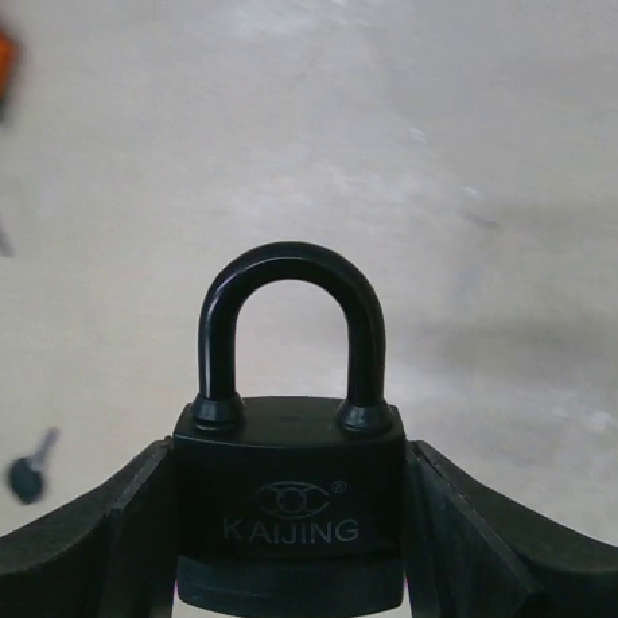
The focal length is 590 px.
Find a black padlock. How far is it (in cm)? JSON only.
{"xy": [288, 461], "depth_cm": 12.2}
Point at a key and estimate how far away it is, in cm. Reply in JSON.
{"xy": [27, 467], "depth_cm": 34.4}
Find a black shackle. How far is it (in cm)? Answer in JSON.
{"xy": [280, 261], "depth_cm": 12.1}
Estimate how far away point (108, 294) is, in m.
0.282
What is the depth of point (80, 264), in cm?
28.5
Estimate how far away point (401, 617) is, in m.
0.248
